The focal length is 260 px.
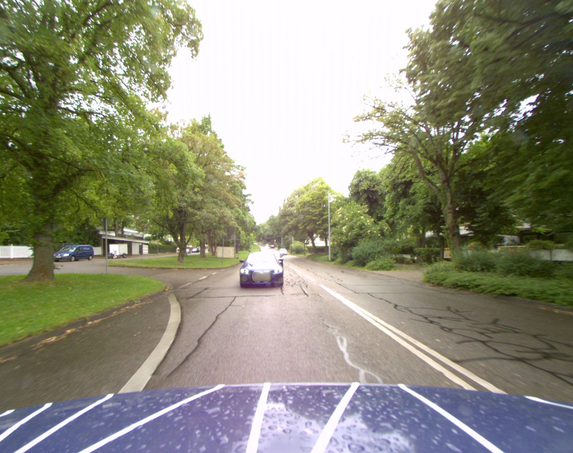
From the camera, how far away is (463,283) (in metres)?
9.83

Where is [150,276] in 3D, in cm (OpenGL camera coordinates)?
(-830, -301, -1511)

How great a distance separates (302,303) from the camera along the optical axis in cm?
778

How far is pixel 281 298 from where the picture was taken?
28.7 ft

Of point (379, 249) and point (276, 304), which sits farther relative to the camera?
point (379, 249)

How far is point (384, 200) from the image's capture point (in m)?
30.1

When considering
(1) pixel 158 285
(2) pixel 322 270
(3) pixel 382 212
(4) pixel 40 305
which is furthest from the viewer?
(3) pixel 382 212

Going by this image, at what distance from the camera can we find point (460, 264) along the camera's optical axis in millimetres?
11385

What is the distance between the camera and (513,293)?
810 cm

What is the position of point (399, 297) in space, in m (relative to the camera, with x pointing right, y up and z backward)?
(3.68, -2.37, -8.74)

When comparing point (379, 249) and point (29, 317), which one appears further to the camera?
point (379, 249)

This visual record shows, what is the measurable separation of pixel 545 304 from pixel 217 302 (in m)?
9.15

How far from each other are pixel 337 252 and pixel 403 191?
10.2 metres

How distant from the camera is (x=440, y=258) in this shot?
21.0m

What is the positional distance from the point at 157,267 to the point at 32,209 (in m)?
11.7

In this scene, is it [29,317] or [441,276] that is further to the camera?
[441,276]

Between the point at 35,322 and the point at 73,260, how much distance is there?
1042 inches

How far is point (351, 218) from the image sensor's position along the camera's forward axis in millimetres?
23876

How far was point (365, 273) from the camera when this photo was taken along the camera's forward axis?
17644 mm

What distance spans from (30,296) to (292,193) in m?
38.5

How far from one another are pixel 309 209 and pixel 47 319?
34.6 meters

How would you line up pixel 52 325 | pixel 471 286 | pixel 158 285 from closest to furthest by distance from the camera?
pixel 52 325 < pixel 471 286 < pixel 158 285

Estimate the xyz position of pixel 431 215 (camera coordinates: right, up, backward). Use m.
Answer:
(10.44, 0.71, -20.03)
